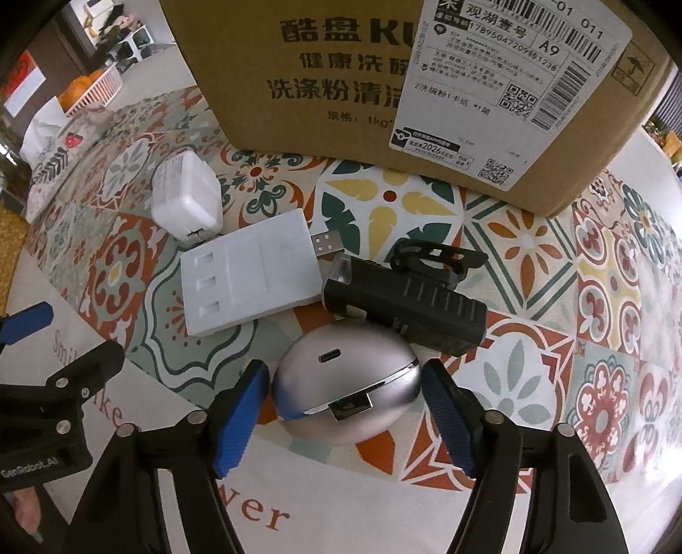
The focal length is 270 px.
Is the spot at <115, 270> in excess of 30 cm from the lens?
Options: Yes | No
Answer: No
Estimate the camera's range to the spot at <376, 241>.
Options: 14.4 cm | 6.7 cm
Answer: 14.4 cm
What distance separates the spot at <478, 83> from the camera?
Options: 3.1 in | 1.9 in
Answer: 3.1 in
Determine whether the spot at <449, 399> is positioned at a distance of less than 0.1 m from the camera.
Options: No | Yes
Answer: Yes
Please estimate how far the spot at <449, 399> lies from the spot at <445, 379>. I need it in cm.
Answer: 1.2 cm
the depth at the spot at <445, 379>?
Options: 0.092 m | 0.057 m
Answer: 0.092 m
